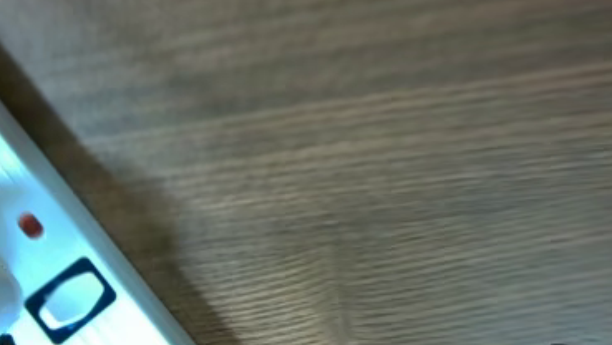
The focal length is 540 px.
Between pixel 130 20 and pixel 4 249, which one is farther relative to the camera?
pixel 130 20

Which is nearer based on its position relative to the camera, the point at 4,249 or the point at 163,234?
the point at 4,249

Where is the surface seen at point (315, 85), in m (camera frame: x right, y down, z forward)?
(0.003, -0.026, 0.162)

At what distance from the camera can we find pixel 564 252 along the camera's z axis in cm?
16.4

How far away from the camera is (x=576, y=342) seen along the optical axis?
0.164 metres

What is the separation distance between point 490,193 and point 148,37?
0.113 meters

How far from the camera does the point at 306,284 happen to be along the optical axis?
0.534 feet

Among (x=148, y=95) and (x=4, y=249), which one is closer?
(x=4, y=249)

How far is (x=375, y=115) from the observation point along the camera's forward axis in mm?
162

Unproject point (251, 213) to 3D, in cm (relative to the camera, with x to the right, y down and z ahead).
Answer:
(-1.7, 1.2, 16.2)

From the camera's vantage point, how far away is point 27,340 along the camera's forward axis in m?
0.136

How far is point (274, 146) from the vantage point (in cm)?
16.2

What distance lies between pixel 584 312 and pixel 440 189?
5.7cm

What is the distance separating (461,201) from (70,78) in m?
0.124

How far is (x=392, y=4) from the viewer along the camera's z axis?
0.162 metres

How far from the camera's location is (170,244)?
0.162 m

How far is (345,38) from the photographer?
0.532 feet

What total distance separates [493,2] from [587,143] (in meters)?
0.051

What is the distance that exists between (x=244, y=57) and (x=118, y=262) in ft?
0.233

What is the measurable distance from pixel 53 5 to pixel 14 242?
7.3 centimetres

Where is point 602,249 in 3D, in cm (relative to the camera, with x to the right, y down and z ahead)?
(8.8, 2.3, 16.4)
